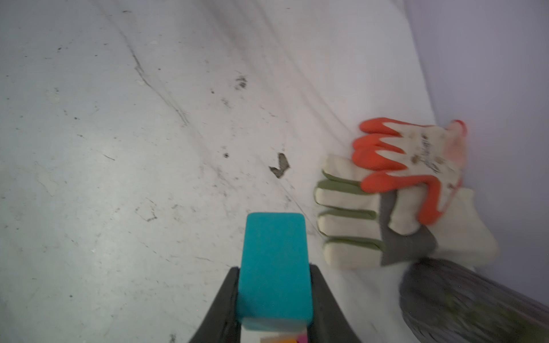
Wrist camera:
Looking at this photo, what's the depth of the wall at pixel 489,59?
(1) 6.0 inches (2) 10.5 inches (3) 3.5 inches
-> (2) 10.5 inches
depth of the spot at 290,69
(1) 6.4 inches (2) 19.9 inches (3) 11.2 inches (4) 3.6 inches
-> (3) 11.2 inches
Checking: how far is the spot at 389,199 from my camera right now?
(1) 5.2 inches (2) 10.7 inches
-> (2) 10.7 inches
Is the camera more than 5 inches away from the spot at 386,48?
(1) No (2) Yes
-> (2) Yes
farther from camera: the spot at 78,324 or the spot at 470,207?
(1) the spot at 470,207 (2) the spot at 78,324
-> (1) the spot at 470,207
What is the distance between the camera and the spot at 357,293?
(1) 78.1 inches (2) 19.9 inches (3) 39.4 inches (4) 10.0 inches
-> (4) 10.0 inches
